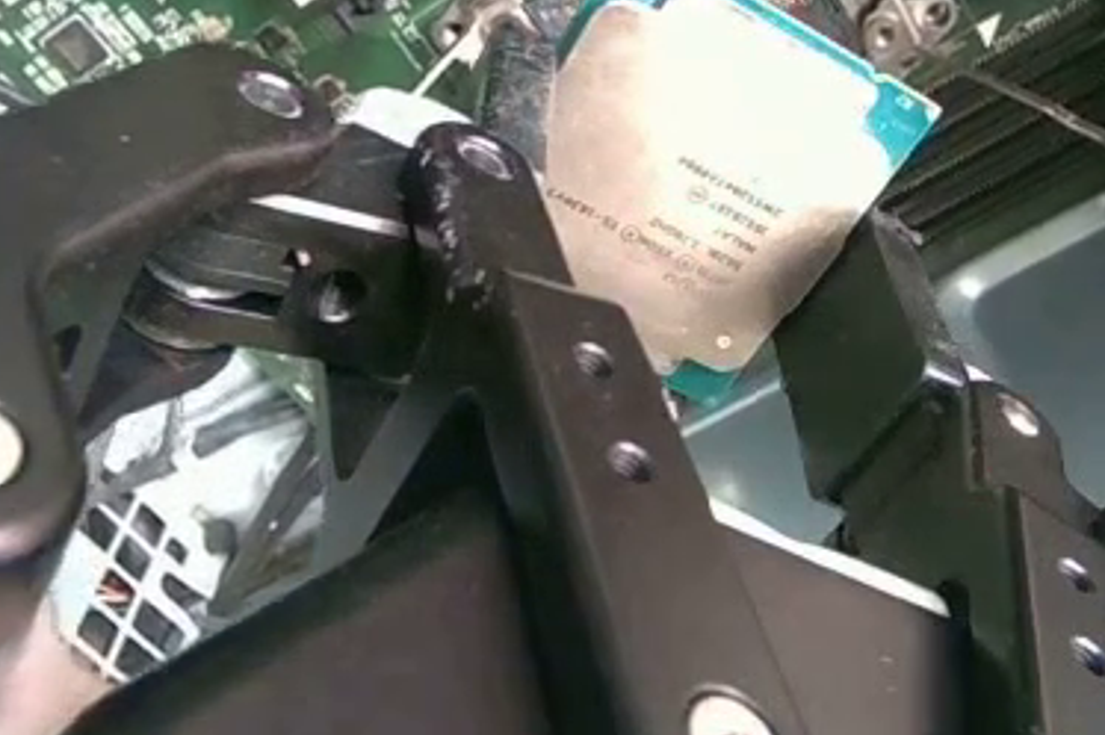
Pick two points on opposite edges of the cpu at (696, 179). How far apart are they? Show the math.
Actual size ≈ 4.1 cm
Opposite edges: (550, 91), (831, 260)
Apparent size = sqrt((831 - 550)^2 + (260 - 91)^2) = 328 px
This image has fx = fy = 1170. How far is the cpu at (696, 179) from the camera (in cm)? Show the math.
Depth = focal length * actual size / apparent size = 1170 * 4.1 / 328 = 14.6 cm
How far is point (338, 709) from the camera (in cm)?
6.1
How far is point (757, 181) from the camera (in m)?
0.143
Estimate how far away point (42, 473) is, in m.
0.062
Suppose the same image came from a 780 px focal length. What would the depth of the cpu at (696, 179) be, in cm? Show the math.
Depth = focal length * actual size / apparent size = 780 * 4.1 / 328 = 9.7 cm
